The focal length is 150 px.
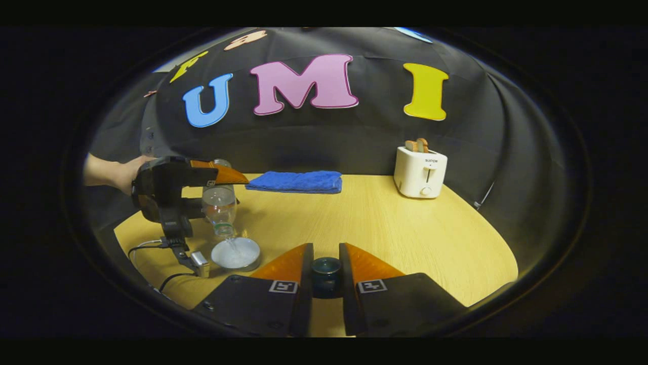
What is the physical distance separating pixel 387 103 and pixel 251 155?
1.986 ft

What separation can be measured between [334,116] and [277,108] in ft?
0.694

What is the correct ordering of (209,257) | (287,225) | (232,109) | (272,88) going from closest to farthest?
(209,257) < (287,225) < (272,88) < (232,109)

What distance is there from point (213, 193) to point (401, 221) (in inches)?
14.62

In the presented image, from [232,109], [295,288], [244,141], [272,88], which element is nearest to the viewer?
[295,288]

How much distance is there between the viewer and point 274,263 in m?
0.100

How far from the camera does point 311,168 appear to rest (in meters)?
0.628

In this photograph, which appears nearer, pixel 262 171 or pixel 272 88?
pixel 272 88

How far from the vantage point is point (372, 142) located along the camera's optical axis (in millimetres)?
508

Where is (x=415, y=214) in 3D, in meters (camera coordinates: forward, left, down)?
(0.334, -0.233, 0.057)

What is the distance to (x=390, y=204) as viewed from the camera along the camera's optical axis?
0.390 m

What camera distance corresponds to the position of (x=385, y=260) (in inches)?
8.57

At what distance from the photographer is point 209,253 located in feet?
0.713

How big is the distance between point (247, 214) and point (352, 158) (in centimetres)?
43.3

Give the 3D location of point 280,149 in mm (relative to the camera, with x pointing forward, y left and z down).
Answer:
(581, 177, -206)

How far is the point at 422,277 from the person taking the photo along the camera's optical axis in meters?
0.062

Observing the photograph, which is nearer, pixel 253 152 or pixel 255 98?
pixel 255 98

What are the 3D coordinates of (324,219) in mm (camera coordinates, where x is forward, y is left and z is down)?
(347, -1, 65)

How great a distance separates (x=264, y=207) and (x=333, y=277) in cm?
35.9

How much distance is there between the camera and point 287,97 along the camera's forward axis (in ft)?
1.336

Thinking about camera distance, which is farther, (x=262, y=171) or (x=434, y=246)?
(x=262, y=171)

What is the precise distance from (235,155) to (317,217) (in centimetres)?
56.2

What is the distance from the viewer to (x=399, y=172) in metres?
0.475
